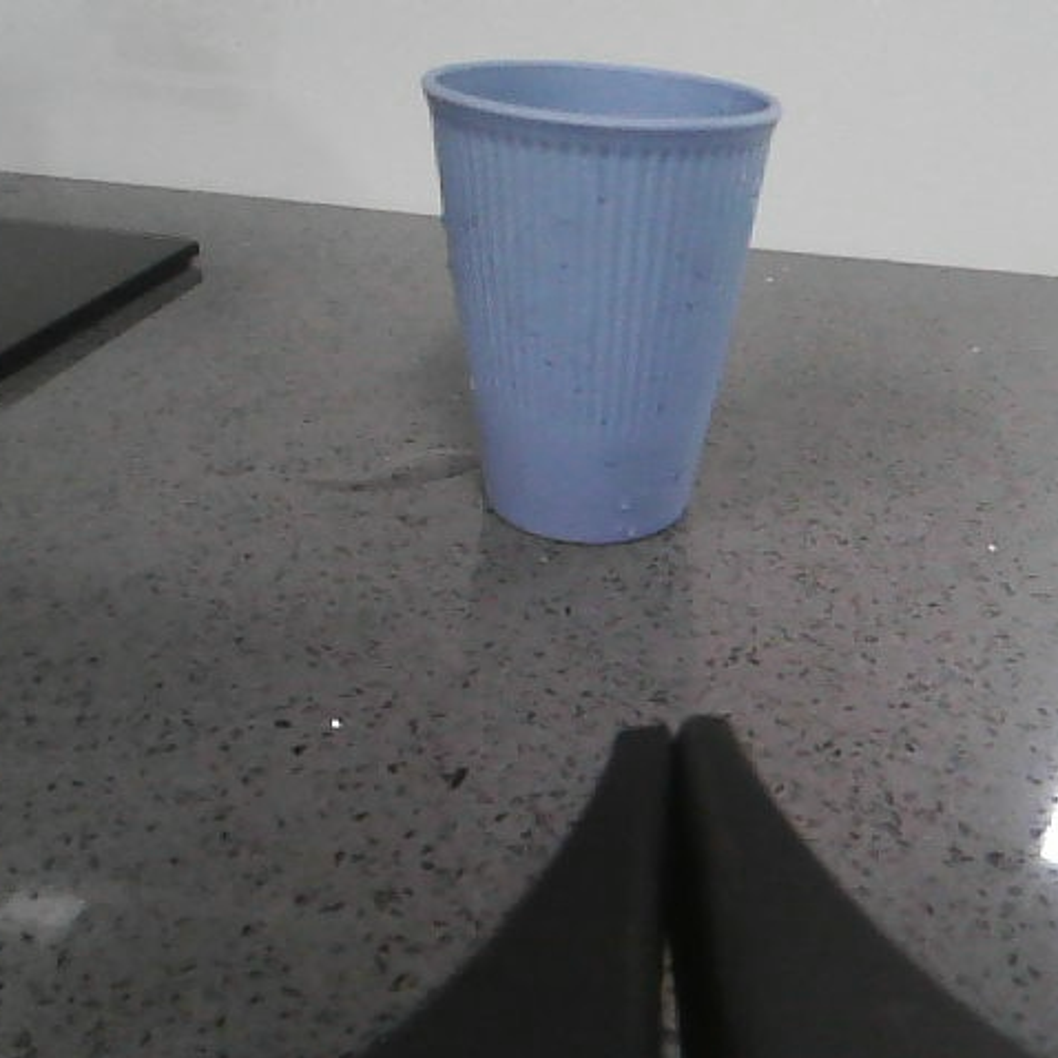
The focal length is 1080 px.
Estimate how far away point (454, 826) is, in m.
0.193
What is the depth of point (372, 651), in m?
0.235
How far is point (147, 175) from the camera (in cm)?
55.0
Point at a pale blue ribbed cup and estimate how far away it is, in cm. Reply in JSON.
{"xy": [596, 299], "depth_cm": 23.9}
